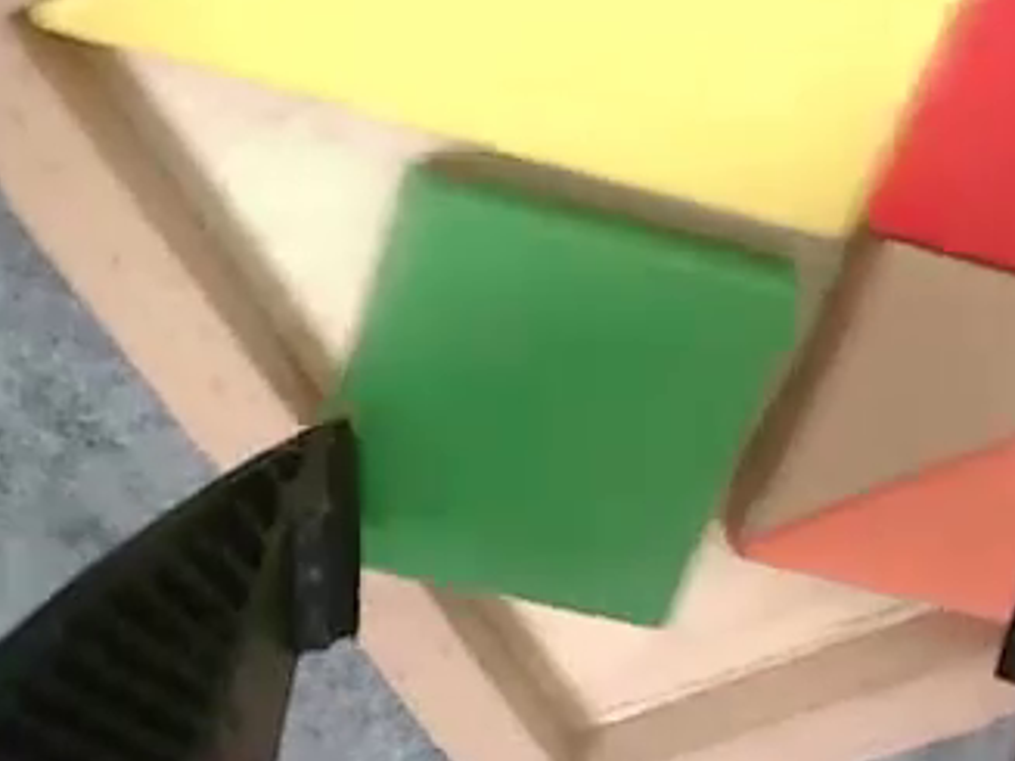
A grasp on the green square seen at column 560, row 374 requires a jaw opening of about 4 cm.
